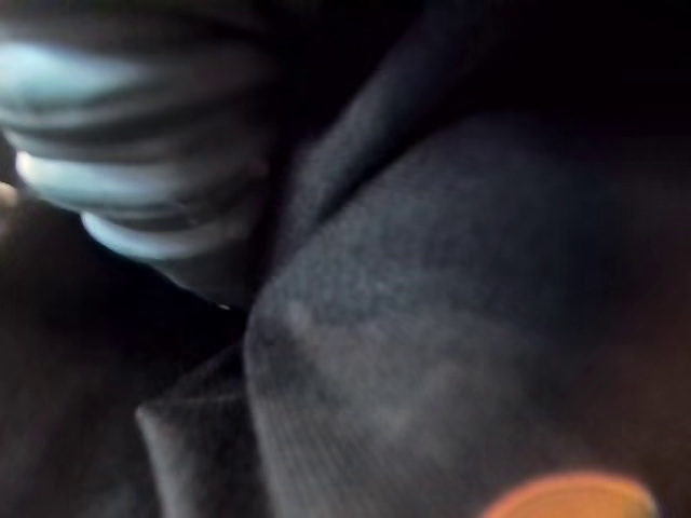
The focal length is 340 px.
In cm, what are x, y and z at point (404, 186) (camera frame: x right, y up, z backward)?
(1.4, 1.7, -6.3)

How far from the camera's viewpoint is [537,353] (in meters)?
0.061

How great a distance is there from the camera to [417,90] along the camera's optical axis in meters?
0.061

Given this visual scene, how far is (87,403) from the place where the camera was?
8.1cm

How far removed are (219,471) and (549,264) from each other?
7.1cm

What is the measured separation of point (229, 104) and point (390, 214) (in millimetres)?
33

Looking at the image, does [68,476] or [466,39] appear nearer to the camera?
[466,39]

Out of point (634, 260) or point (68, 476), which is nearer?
point (634, 260)

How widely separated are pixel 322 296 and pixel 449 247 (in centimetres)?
2.5

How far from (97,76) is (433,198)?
0.178 feet

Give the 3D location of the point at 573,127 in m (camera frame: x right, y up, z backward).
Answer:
(0.041, 0.025, -0.057)

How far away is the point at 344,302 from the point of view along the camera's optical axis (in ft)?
0.208

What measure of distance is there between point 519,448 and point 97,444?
0.298ft

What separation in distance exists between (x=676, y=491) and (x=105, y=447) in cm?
11.0

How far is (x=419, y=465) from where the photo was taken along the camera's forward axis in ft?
0.185

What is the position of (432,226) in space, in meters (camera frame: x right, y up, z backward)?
(0.019, 0.009, -0.063)

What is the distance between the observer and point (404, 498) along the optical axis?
5.4 cm

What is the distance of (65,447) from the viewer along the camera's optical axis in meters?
0.082

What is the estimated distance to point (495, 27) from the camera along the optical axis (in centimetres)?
5.4

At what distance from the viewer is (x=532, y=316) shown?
61mm
